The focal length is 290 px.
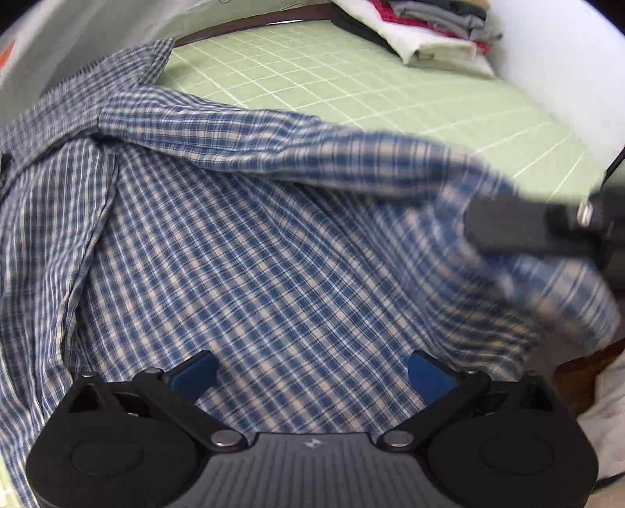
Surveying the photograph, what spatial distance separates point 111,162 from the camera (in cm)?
18.7

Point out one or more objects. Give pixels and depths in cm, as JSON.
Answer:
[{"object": "green gridded mat", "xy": [390, 93], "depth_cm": 28.2}, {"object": "blue checked shirt", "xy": [273, 254], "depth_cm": 16.5}]

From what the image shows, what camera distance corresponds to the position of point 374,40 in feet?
1.279

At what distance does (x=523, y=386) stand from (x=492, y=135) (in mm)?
324

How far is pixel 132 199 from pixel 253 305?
12.9 cm

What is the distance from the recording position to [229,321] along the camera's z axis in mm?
145

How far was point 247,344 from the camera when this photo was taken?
140 millimetres

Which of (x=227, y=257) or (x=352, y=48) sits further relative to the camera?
(x=352, y=48)

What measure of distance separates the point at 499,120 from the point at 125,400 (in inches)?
18.45

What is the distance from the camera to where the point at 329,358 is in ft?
0.458

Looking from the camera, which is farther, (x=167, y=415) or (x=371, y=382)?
(x=371, y=382)

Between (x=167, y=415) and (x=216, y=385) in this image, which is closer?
(x=167, y=415)

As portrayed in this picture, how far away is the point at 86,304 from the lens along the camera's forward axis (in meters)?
0.138

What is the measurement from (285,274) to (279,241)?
2.2cm

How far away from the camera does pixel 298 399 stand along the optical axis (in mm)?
129

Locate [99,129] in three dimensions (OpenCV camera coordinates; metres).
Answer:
(-0.200, -0.140, 0.187)

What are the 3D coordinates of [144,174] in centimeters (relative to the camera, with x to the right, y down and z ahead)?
(-13.4, -8.4, 19.1)

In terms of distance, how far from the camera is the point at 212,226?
0.171 m
